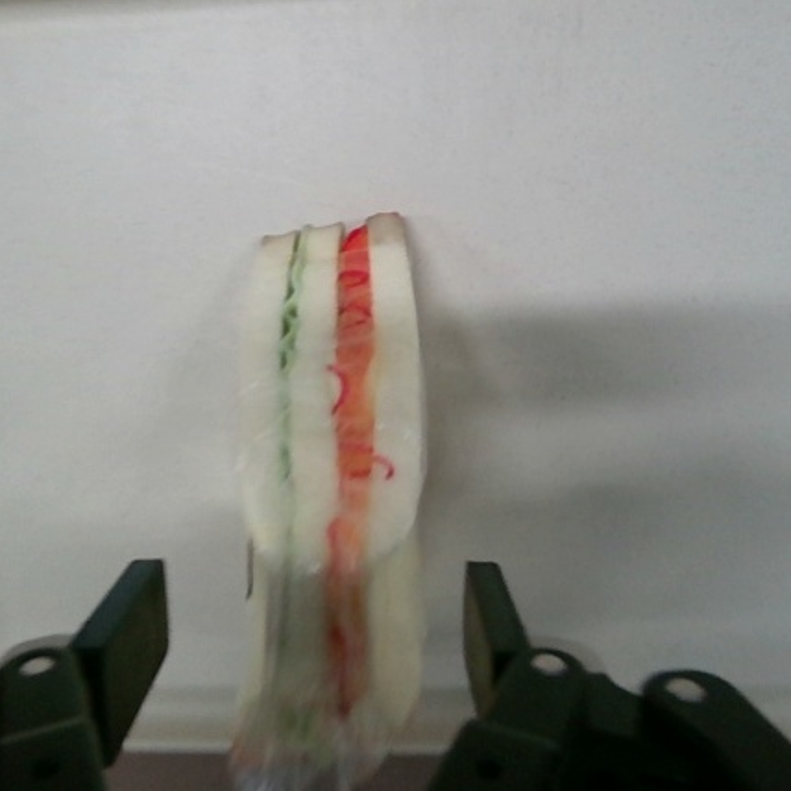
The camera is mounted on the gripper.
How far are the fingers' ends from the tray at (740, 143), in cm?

18.1 cm

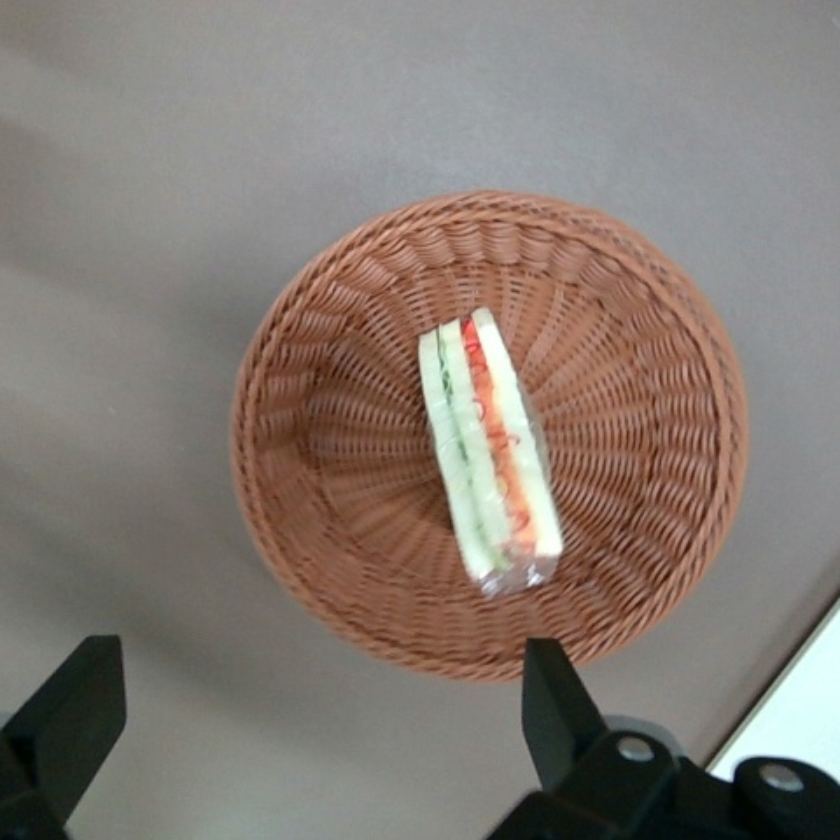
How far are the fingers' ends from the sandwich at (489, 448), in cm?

20.4 cm

